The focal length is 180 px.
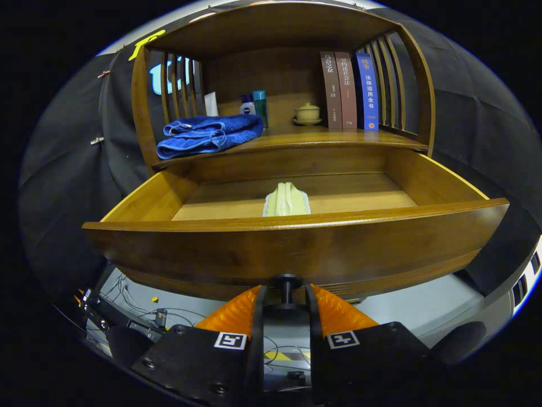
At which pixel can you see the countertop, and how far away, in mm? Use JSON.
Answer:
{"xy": [317, 137], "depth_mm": 303}

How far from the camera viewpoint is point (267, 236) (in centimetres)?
11.9

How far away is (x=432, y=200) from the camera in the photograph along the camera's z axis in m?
0.22

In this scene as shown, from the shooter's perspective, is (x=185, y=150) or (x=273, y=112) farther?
(x=273, y=112)

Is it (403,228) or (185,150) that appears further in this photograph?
(185,150)

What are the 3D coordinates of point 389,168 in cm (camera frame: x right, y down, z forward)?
(27.9, -9.9, 36.7)

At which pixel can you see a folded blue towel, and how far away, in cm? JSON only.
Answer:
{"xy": [207, 134], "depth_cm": 29.2}

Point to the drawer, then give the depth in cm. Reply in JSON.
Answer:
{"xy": [294, 249], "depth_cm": 12.3}

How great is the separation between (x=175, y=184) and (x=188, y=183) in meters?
0.05

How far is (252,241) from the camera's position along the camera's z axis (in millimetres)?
123

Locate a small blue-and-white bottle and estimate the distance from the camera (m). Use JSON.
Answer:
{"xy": [247, 105], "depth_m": 0.489}

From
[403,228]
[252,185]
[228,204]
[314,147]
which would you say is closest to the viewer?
[403,228]

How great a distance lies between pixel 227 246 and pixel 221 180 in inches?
14.27

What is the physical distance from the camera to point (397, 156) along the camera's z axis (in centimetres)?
32.2

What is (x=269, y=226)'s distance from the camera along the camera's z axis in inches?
4.61

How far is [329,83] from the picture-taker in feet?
1.11

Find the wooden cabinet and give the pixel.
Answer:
[283,34]

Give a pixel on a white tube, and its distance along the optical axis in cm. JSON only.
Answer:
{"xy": [211, 104], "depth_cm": 46.0}

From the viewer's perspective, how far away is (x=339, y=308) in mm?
92

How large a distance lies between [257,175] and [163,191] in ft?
0.74

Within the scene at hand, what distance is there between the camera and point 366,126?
1.230 feet

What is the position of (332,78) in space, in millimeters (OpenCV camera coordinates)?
(138, -349, 327)

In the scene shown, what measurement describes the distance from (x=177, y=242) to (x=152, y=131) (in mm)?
306
